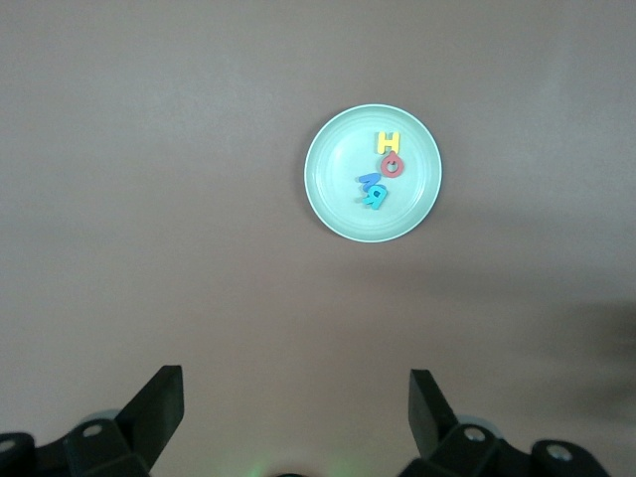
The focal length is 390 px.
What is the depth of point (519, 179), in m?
0.582
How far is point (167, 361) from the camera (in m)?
0.660
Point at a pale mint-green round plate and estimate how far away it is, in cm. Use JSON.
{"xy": [343, 154], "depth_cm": 57.5}
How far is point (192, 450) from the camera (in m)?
0.698
